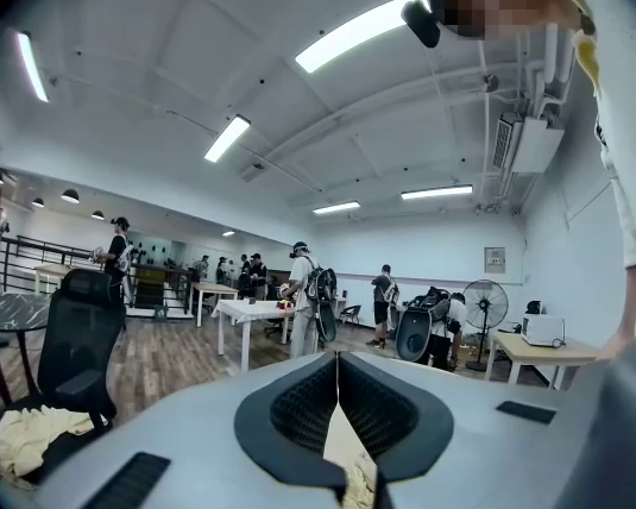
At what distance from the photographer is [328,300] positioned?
2.261 metres

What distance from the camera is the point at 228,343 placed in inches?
119.30

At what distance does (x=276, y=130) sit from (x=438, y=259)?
5080 millimetres

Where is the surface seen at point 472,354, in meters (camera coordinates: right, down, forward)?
(3.536, 2.305, 2.886)

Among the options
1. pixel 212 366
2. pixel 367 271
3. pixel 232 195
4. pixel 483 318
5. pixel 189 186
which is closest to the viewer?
pixel 212 366

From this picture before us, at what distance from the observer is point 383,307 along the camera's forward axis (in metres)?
3.759

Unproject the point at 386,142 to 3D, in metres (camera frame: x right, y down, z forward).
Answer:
(1.296, -2.225, 3.056)

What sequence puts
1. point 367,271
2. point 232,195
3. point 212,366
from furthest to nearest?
1. point 367,271
2. point 232,195
3. point 212,366

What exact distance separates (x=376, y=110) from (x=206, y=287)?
5.334m

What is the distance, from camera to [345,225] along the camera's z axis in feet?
21.292

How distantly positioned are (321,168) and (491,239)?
481.8 centimetres

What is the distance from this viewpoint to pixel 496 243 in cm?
337.2

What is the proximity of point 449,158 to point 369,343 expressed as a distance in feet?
14.861

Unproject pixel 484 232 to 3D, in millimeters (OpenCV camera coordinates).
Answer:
(4376, -664, 3609)

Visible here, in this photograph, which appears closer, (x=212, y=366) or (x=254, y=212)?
(x=212, y=366)

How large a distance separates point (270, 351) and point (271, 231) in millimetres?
3950

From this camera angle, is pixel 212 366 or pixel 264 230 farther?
pixel 264 230

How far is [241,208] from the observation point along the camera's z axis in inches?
202.00

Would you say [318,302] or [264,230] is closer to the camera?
[318,302]

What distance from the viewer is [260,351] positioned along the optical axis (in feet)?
9.528

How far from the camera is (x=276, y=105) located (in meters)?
2.728

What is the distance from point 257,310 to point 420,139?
395.3cm

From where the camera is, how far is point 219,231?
6288mm
